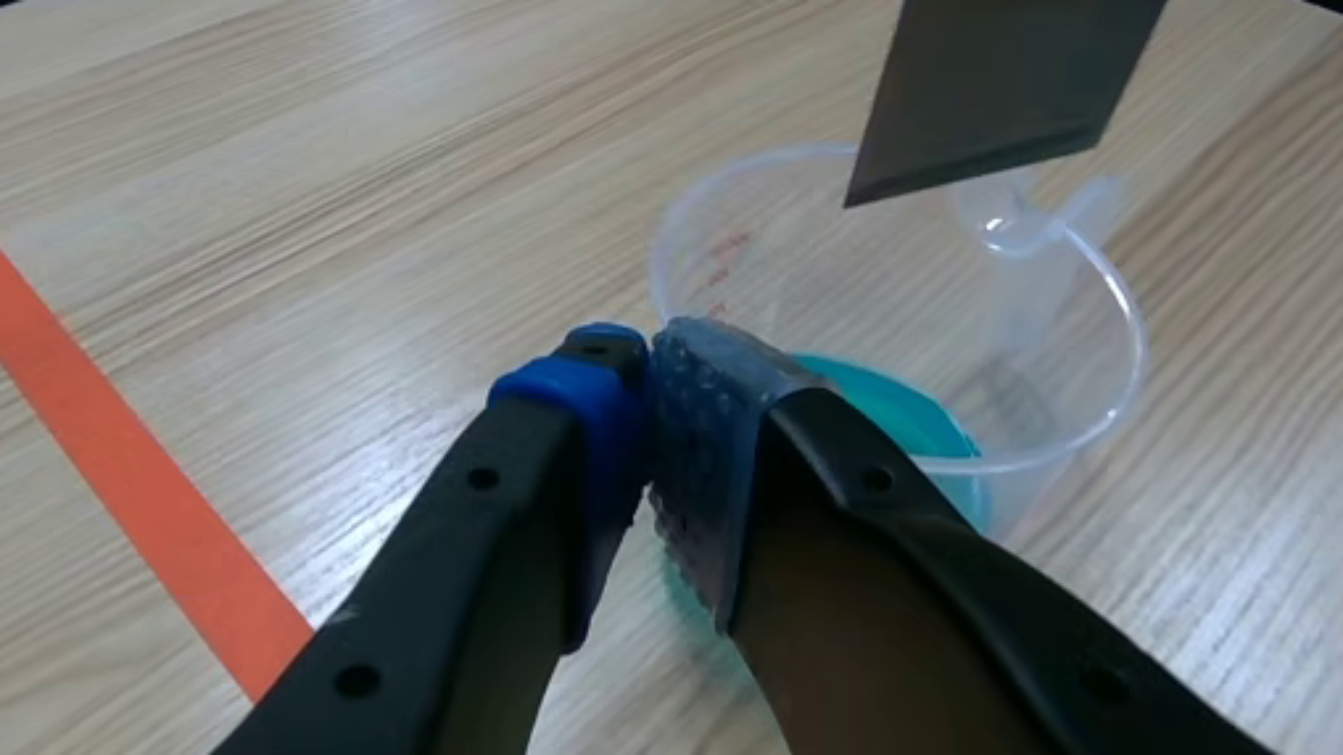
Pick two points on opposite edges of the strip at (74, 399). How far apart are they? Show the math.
True span ≈ 2.0 cm
Edges: (45, 424), (104, 375)
Span in the image = √((104 − 45)² + (424 − 375)²) = 77 px
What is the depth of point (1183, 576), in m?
0.26
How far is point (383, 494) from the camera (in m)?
0.27
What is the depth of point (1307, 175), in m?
0.38
